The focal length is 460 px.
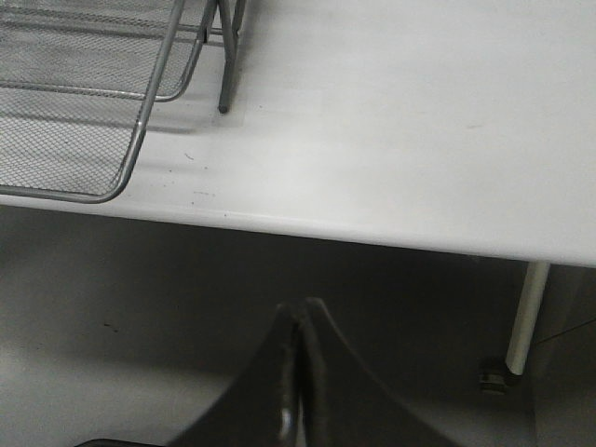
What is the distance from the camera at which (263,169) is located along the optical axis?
1.400 ft

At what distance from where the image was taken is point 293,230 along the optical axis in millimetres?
405

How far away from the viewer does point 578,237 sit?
395 millimetres

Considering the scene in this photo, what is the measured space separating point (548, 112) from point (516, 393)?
739 millimetres

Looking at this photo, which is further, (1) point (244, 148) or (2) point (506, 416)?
(2) point (506, 416)

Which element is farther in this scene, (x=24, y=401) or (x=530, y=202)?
(x=24, y=401)

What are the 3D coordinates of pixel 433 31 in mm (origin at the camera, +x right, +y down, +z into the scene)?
(150, -197, 501)

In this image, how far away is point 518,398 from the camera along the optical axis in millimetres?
969

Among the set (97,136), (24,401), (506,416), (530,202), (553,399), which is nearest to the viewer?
(530,202)

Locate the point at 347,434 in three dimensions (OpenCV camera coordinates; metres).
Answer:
(0.007, 0.029, 0.061)

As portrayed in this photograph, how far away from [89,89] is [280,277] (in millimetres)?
751

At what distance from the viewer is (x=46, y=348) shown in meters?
1.09

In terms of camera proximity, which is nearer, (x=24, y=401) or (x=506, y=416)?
(x=506, y=416)

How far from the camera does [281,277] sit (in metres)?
1.10

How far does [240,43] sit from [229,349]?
2.525ft

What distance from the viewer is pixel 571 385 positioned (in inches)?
31.79

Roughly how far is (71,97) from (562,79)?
49.8 centimetres

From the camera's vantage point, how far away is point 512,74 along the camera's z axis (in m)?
0.47

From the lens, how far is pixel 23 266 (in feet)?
3.86

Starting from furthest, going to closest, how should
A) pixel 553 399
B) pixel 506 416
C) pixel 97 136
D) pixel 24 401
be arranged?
pixel 24 401, pixel 506 416, pixel 553 399, pixel 97 136

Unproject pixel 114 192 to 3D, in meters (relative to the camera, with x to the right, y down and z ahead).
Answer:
(-0.119, -0.013, 0.303)

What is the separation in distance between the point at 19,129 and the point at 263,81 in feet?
0.80

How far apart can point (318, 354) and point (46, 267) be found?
49.71 inches
